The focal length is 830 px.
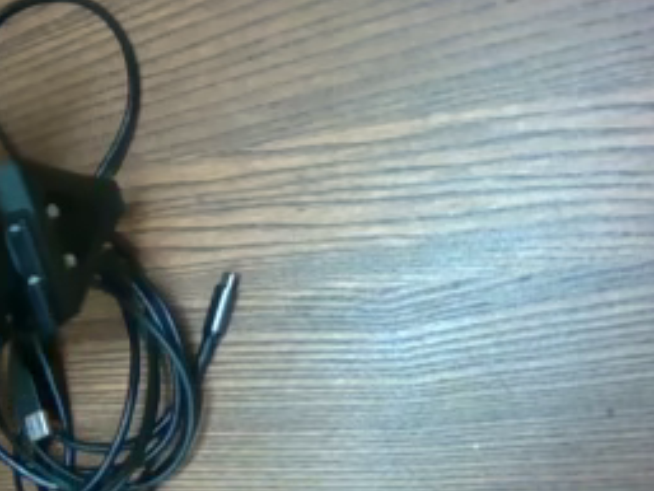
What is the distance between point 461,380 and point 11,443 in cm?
22.0

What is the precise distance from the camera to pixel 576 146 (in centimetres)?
36.2

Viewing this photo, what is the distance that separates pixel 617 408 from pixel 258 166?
0.180m

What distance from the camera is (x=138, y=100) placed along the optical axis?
0.407m

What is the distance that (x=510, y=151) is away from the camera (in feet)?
1.205

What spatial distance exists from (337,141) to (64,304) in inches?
5.75

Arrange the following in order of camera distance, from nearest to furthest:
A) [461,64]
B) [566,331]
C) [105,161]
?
[566,331]
[461,64]
[105,161]

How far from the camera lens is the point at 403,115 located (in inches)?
14.90

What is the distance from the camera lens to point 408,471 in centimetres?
35.7

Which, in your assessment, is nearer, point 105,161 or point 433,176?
point 433,176

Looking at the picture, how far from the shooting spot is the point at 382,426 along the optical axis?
36.2cm

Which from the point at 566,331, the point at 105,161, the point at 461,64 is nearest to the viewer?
the point at 566,331

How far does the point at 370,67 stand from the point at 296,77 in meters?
0.034

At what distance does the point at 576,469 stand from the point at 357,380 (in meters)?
0.091

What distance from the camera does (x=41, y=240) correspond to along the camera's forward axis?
301 millimetres

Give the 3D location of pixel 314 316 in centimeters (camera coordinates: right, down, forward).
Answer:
(-0.7, 3.2, 37.4)

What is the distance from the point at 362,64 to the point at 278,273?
101mm

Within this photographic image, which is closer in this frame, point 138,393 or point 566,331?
point 566,331

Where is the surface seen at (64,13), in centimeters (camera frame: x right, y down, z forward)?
(-13.9, -12.3, 42.4)

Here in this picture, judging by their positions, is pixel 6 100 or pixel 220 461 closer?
pixel 220 461

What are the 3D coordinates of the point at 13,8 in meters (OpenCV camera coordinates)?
(-0.170, -0.129, 0.430)

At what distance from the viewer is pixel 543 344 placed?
35.4cm

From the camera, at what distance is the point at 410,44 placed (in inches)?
15.03
